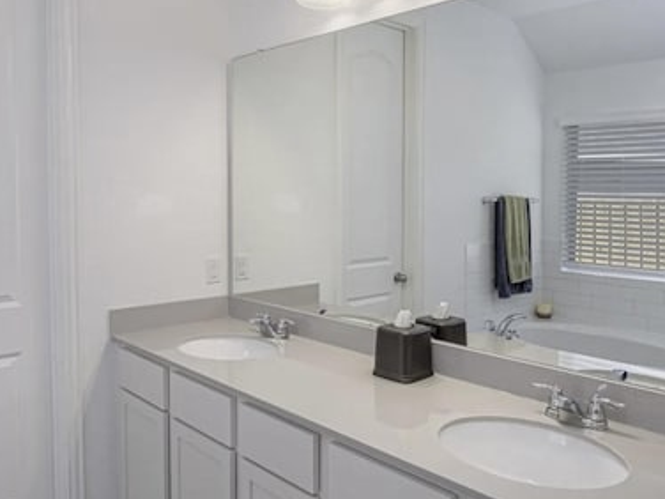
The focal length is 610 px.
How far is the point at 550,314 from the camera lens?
1668 millimetres

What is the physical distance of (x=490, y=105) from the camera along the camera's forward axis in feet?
5.77

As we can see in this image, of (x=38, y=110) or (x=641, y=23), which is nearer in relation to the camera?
(x=641, y=23)

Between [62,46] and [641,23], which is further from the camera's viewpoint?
[62,46]

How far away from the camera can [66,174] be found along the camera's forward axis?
2177 millimetres

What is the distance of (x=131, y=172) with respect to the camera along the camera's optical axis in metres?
2.35

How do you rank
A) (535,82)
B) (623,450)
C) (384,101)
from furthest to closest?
(384,101), (535,82), (623,450)

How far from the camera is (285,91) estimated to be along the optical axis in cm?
240

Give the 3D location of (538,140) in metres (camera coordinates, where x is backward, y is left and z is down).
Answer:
(-1.66, -0.56, -0.30)

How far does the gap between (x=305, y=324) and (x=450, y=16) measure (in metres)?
1.22

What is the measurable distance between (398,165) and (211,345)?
0.99 metres

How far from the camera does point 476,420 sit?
4.88ft

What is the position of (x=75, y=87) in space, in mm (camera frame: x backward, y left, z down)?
(-2173, 933, -588)

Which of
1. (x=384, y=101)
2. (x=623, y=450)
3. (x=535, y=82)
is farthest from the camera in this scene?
(x=384, y=101)

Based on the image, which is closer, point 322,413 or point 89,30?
point 322,413

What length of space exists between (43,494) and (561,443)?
1874 mm

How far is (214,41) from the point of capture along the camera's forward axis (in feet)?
8.36

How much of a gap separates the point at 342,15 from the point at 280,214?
2.66 ft

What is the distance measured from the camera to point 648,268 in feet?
4.89

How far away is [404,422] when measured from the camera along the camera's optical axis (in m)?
1.45

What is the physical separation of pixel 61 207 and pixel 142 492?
105cm

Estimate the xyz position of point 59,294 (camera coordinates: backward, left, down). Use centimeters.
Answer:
(-222, 99, 16)

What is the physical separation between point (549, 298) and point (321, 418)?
0.70m
